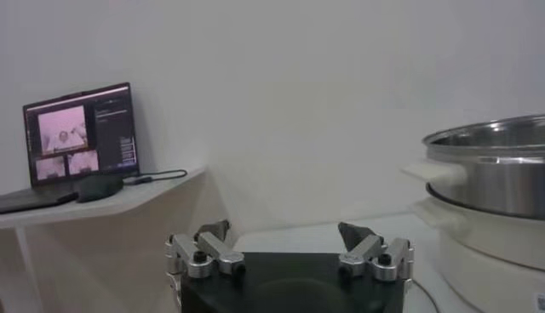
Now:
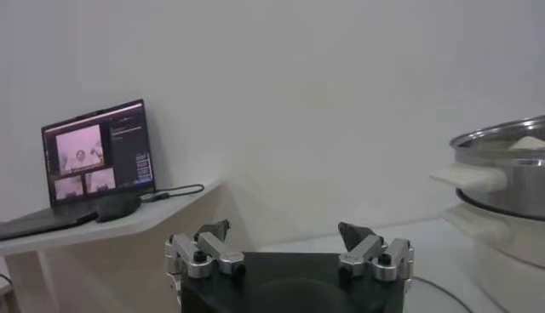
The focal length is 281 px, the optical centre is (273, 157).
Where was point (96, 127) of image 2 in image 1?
[81, 108]
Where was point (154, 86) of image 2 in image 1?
[141, 70]
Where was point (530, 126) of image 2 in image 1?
[495, 128]
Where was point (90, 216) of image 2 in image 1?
[71, 196]
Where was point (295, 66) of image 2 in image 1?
[282, 58]
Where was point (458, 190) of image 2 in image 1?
[428, 184]
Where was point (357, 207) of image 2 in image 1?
[336, 199]
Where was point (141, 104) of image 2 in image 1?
[128, 87]
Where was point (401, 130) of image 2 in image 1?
[382, 126]
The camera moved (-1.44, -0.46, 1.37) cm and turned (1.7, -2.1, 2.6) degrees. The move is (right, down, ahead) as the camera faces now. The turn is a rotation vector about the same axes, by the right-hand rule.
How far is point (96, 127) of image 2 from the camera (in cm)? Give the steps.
Same point in image 1: (81, 108)
Lens distortion: small
Corrected for the turn = (81, 108) rotated by (-1.7, 2.1, -2.6) degrees = (95, 126)
Parallax in x = 95 - 96 = -1 px, too small to triangulate
Depth ≈ 79.6 cm
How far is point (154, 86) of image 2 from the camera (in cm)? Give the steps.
Same point in image 1: (141, 70)
Lens distortion: small
Corrected for the turn = (141, 70) rotated by (-1.7, 2.1, -2.6) degrees = (151, 86)
Parallax in x = 151 - 154 = -3 px, too small to triangulate
Depth ≈ 78.2 cm
